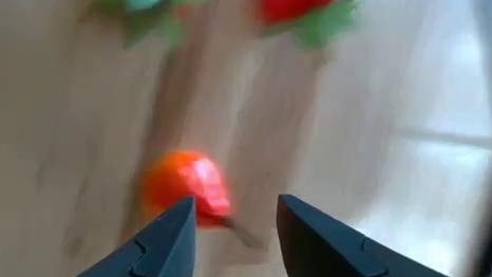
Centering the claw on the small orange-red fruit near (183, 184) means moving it 2 centimeters left and 0 centimeters up.
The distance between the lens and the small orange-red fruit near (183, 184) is 12 centimeters.
